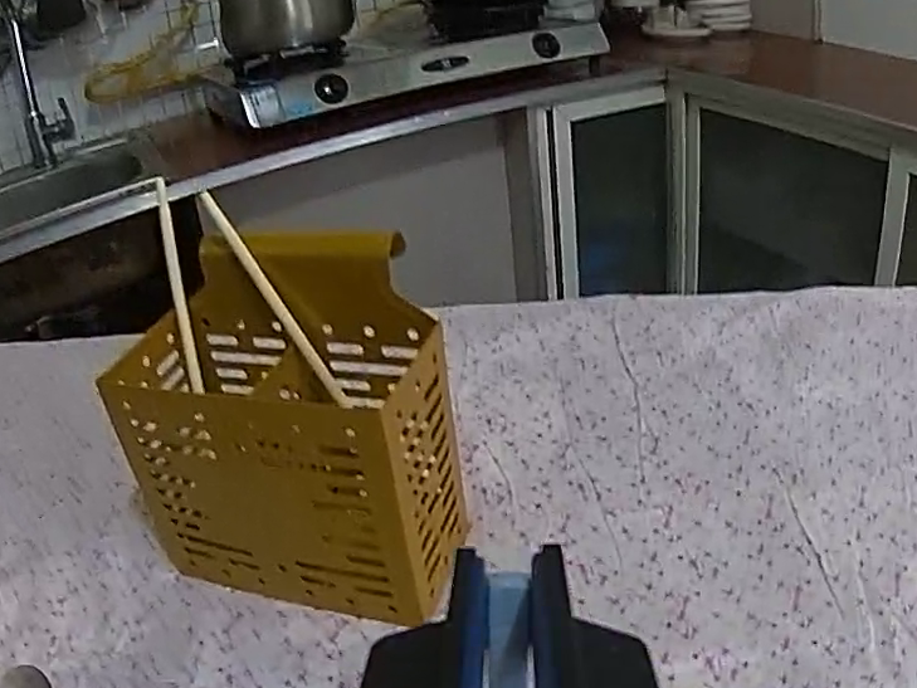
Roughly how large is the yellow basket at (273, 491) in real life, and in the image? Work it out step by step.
Real span ≈ 18.8 cm
Edges: (252, 237), (304, 604)
Span in the image = √((304 − 252)² + (604 − 237)²) = 371 px
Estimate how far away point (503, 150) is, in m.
1.40
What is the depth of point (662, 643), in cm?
34.2
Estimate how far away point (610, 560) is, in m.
0.39
